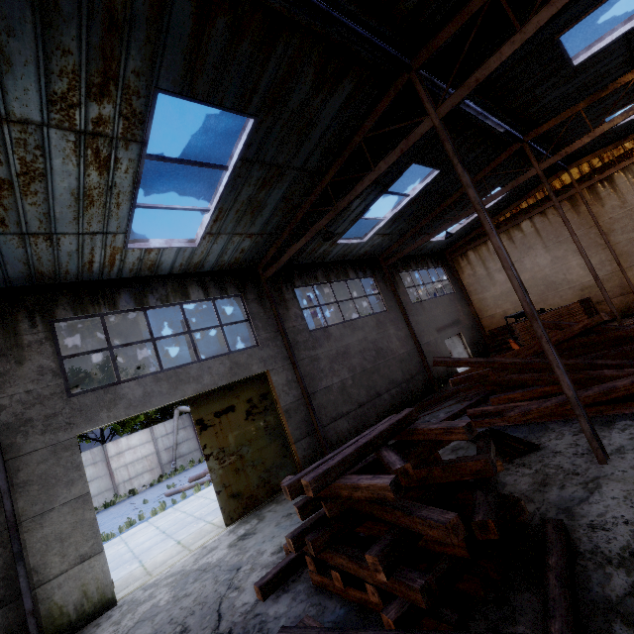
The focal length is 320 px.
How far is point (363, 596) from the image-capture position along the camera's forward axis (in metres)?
4.41

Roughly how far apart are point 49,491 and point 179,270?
6599 mm

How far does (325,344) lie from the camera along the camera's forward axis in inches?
527

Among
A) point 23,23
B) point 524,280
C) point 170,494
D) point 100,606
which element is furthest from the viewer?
point 524,280

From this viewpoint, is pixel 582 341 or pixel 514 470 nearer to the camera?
pixel 514 470

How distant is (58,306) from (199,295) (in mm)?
3745

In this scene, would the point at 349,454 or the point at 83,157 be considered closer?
the point at 349,454

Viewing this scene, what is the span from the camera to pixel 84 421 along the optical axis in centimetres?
786

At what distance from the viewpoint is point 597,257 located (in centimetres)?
1725

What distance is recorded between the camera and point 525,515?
4.97m

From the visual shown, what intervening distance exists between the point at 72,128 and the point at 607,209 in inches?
889

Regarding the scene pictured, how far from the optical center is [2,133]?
16.1ft

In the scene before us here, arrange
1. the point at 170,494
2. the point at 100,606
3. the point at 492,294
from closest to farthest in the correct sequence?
the point at 100,606 → the point at 170,494 → the point at 492,294

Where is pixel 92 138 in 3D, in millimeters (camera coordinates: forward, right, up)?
(5523, -3910, 3116)

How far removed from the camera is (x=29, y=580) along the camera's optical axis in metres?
6.48

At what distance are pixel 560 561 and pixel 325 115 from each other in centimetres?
866

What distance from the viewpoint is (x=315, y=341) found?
43.0 feet

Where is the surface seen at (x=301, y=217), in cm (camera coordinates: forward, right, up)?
(1024, -50, 322)

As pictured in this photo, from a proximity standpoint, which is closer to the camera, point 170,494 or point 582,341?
point 582,341

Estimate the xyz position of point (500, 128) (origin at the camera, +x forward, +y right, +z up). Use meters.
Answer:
(10.42, 6.04, 6.20)

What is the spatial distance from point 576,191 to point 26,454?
25.1 meters

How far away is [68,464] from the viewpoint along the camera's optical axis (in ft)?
24.4

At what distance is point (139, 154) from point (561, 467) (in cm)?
1002
